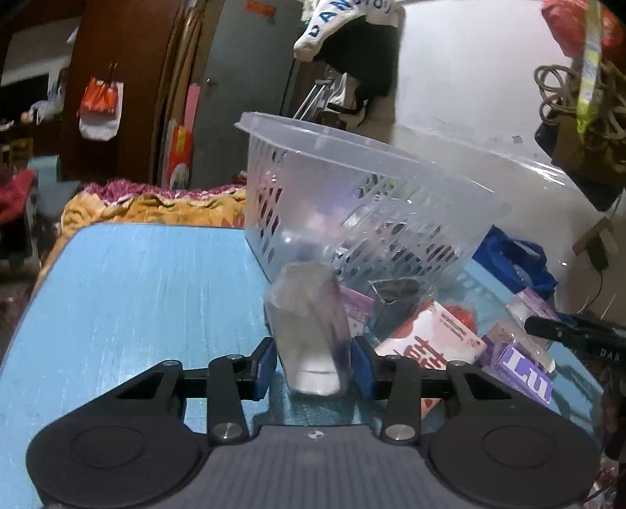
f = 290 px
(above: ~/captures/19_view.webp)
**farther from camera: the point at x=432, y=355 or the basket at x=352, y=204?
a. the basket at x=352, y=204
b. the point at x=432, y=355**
a

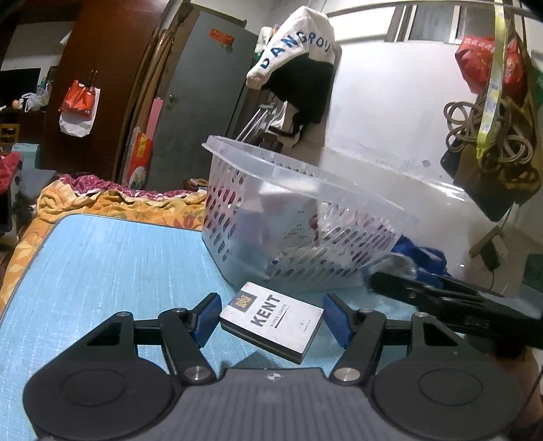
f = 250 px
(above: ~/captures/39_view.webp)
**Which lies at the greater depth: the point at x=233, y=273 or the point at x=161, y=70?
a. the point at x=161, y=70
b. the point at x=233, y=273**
a

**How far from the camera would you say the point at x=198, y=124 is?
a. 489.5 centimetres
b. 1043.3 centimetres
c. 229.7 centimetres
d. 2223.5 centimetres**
c

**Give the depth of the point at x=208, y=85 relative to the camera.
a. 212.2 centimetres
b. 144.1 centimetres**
a

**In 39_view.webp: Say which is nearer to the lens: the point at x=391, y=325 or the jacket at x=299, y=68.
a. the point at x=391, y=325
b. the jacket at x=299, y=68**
a

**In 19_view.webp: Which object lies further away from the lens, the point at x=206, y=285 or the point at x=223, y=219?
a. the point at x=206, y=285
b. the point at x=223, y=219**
b

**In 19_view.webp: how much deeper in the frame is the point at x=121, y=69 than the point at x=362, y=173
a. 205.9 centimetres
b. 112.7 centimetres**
b

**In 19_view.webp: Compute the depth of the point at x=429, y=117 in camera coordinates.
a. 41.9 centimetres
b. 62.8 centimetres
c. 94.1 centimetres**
c

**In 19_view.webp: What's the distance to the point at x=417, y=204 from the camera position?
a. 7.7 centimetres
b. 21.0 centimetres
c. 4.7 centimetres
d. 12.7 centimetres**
b

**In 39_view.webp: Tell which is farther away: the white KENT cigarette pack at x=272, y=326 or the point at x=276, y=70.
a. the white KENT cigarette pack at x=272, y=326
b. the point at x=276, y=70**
b

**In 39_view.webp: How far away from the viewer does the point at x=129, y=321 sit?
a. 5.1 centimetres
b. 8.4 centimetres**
b

